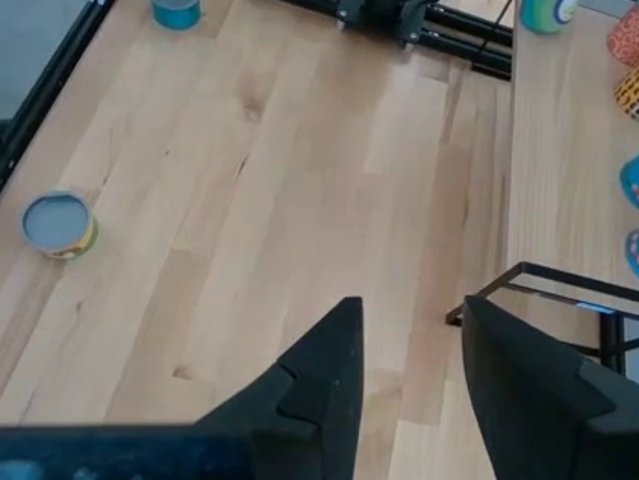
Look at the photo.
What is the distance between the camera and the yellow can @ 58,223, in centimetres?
49.4 centimetres
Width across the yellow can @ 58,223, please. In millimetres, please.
72 millimetres
